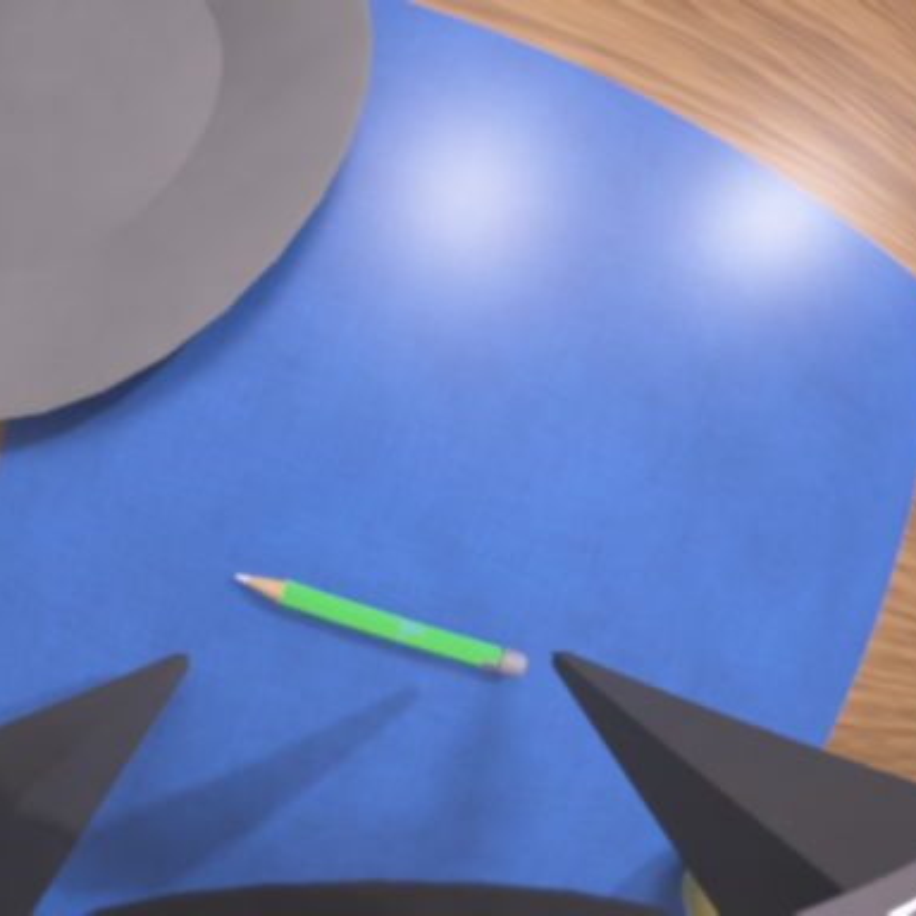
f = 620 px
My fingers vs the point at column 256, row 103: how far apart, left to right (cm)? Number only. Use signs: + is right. -3.4
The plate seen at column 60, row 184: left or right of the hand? left
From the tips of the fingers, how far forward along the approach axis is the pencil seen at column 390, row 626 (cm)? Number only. 2.4
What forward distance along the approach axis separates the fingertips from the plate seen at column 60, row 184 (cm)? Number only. 2.5
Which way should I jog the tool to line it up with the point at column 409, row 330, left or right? right
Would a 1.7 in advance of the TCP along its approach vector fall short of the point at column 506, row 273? no
